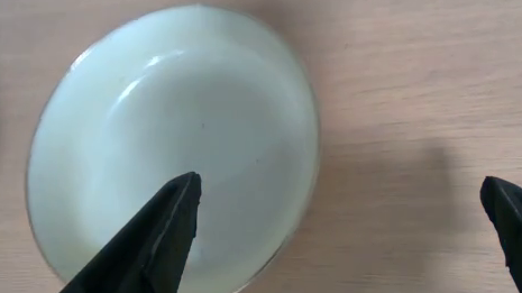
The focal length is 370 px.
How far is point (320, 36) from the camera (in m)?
0.194
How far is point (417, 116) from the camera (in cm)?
17.1
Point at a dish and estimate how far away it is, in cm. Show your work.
Position in the image: (172, 139)
Edge pixels: (43, 113), (310, 198)
Size in the image = sqrt((310 - 43)**2 + (198 - 113)**2) = 280 px
Actual size ~ 13.5 cm
Depth = focal length * actual size / size in the image = 370 * 13.5 / 280 = 17.8 cm
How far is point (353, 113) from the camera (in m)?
0.178
